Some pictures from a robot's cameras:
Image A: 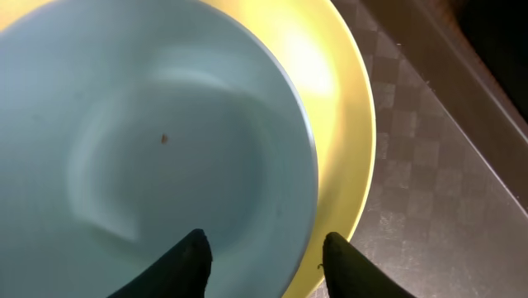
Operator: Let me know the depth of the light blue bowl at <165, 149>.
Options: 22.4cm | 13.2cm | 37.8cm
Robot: 13.2cm
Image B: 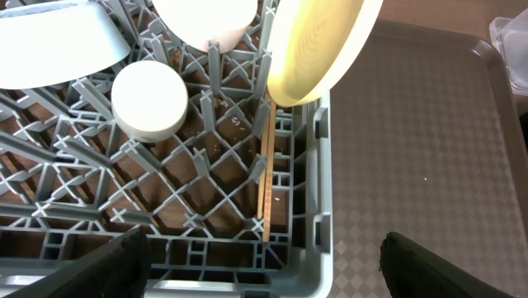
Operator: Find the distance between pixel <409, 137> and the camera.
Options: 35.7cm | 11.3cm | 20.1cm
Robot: 35.7cm
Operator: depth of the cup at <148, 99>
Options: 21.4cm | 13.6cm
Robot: 21.4cm
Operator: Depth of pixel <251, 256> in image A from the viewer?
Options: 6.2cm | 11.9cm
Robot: 11.9cm
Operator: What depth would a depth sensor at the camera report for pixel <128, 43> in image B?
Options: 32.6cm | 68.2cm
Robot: 32.6cm
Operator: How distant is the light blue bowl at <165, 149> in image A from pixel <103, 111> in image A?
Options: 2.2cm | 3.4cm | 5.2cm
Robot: 3.4cm
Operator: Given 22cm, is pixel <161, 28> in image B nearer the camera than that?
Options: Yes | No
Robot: No
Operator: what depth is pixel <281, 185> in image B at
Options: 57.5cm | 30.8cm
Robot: 30.8cm
